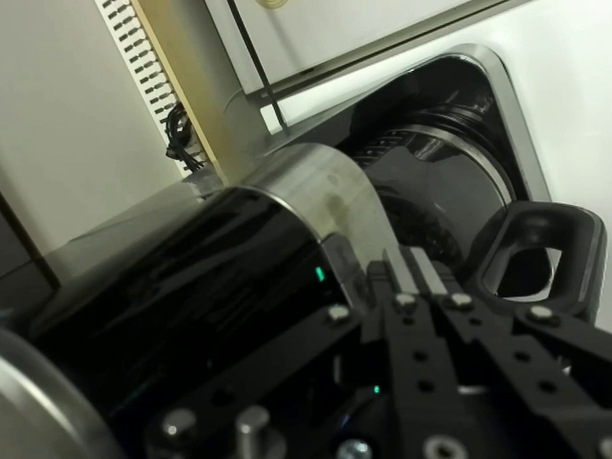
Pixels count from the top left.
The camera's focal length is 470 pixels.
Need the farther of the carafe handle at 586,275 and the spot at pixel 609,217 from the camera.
The spot at pixel 609,217

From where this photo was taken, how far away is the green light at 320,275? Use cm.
16.8 cm

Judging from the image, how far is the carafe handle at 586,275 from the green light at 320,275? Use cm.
16.7 cm

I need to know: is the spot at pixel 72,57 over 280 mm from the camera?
Yes

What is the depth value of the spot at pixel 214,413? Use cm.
8.8 cm

